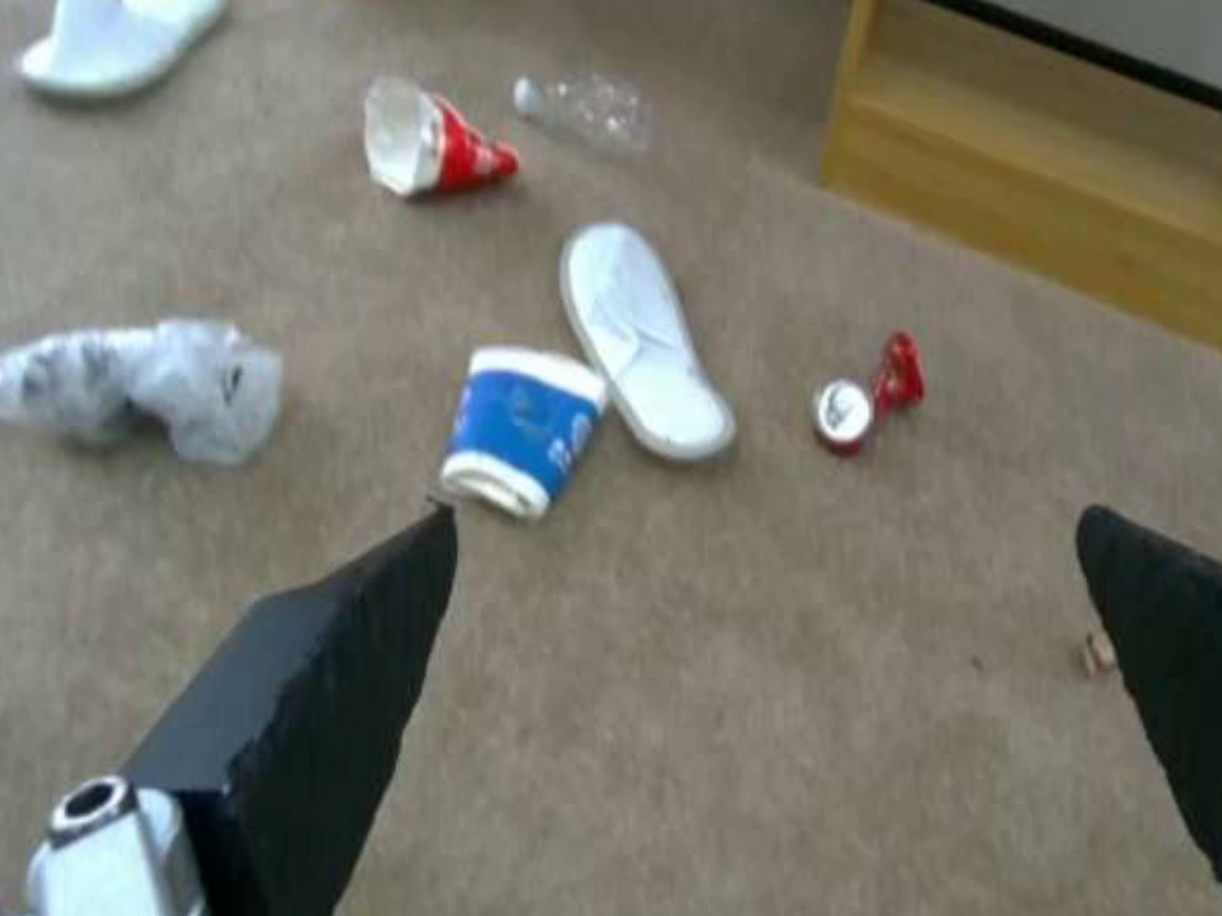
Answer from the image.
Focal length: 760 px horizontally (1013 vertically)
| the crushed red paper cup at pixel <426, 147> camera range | 74 cm |
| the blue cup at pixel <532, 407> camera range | 59 cm |
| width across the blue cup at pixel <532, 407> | 10 cm |
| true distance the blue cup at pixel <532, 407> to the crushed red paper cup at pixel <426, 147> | 29 cm |
